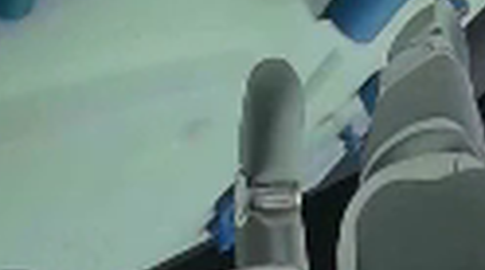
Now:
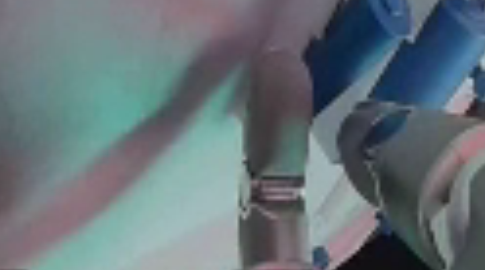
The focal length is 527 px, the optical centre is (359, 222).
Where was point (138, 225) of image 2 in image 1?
[134, 27]
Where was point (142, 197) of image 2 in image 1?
out of view
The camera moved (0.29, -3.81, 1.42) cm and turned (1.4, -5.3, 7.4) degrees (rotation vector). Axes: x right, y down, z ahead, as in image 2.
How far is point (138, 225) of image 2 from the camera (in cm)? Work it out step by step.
Match in image 1: (134, 27)
Lens distortion: too large to triangulate
Depth ≈ 14.9 cm
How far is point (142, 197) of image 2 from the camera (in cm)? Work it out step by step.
Match in image 1: out of view, so can't triangulate
Depth ≈ 14.0 cm
